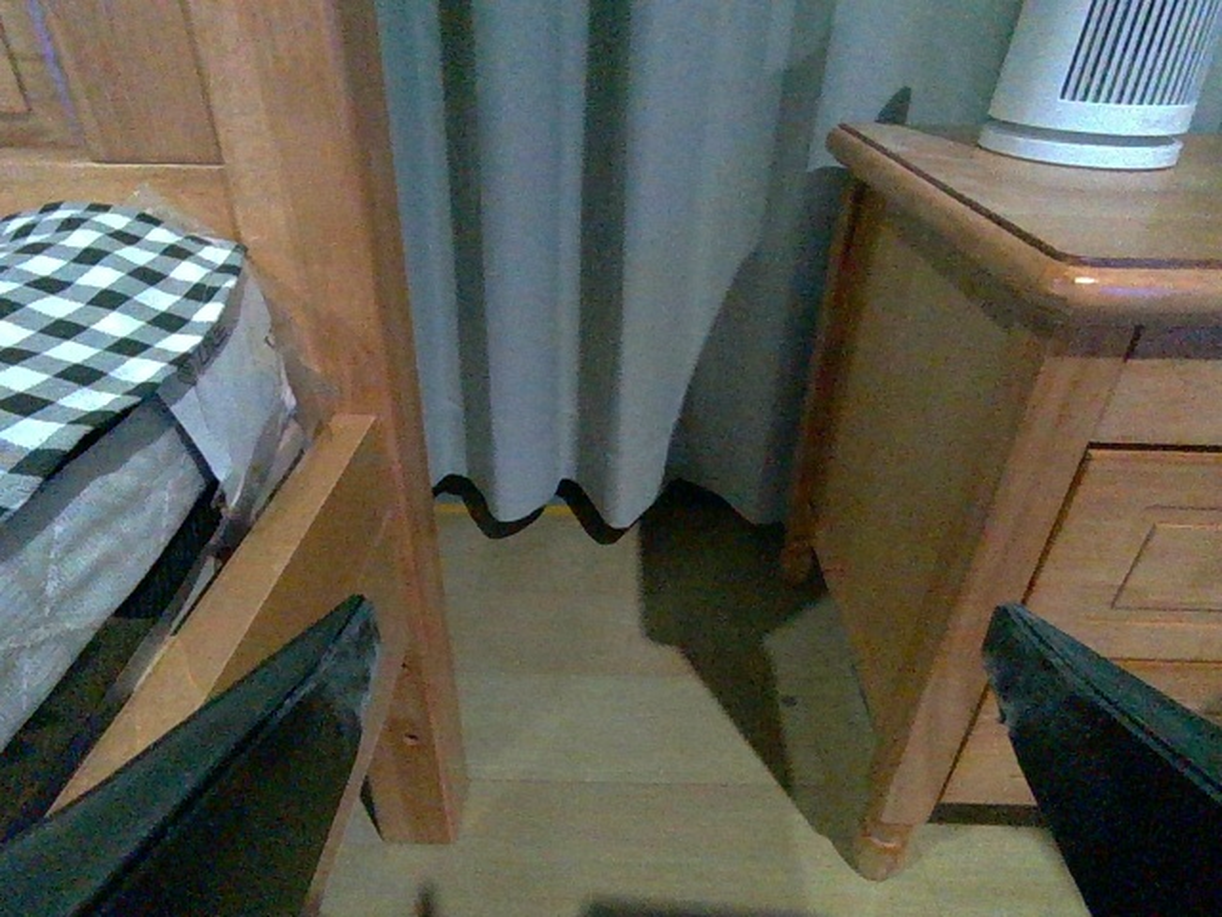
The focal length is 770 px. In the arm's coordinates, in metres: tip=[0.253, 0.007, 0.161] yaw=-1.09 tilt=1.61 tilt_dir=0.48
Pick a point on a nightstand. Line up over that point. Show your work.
Nightstand: pixel (955, 440)
Going straight down, the gripper lands: below the picture
Gap right in the picture ≈ 0.198 m
Gap up in the picture ≈ 0.319 m
Picture right, in the arm's axes = (cos(yaw), sin(yaw)) = (cos(-1.09), sin(-1.09)) = (0.462, -0.887)
Picture up, in the arm's axes = (-sin(yaw), cos(yaw)) = (0.887, 0.462)
Move = gap right × picture right + gap up × picture up = 0.198 × (0.462, -0.887) + 0.319 × (0.887, 0.462) = (0.374, -0.028) m
New position = tip + move = (0.253, 0.007) + (0.374, -0.028) = (0.627, -0.021) m
Distance to move = √(0.374² + (-0.028)²) = 0.375 m
Lined up to begin with (within 0.02 m)? 0.375 ≥ 0.02, so no
